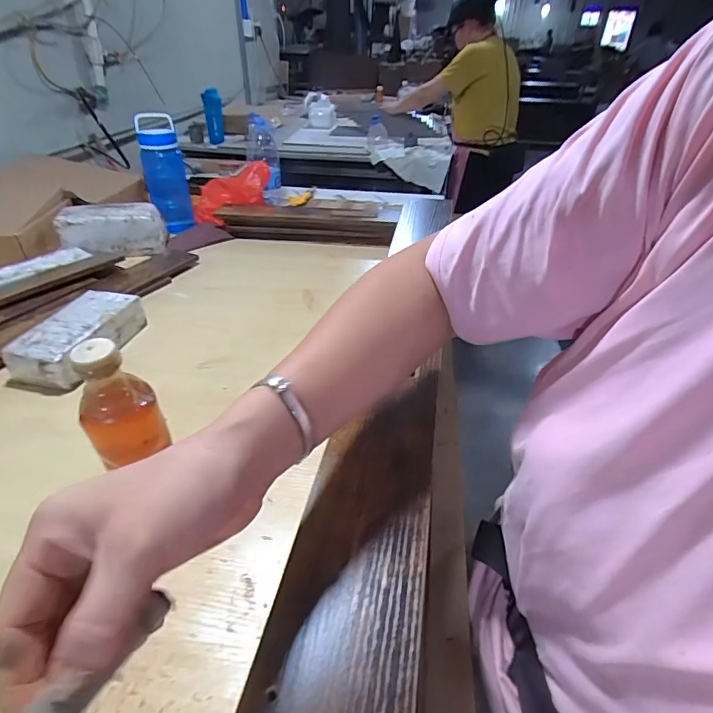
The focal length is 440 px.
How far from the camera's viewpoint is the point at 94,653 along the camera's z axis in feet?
0.529

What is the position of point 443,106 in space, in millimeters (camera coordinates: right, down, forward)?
(400, -1157, 2027)

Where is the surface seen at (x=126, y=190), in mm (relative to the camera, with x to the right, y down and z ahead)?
(-712, -514, 1357)

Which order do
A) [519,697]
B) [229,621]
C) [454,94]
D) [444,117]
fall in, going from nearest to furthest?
[519,697]
[229,621]
[454,94]
[444,117]

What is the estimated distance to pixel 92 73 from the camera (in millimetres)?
1663

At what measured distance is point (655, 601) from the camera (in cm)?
19.5

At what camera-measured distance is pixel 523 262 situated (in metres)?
0.254

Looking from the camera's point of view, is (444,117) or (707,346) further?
(444,117)

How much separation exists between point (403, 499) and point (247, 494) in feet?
0.439

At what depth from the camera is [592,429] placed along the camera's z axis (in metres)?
0.232

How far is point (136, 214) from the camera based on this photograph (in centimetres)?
100.1

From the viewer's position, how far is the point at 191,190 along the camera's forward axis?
1.320m

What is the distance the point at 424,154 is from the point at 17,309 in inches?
63.34

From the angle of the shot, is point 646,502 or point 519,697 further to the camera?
point 519,697

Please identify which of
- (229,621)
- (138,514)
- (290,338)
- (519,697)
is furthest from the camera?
(290,338)

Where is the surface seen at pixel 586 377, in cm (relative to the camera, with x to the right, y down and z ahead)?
(12.7, 1.2, 24.3)

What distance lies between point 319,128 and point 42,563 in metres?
2.467

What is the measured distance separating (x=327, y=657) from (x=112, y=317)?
66.1 centimetres

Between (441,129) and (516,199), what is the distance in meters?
2.189

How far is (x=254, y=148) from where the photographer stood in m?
1.400

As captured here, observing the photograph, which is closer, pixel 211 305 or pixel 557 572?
pixel 557 572

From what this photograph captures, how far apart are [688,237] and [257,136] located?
1394 mm

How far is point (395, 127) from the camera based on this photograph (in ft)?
6.572
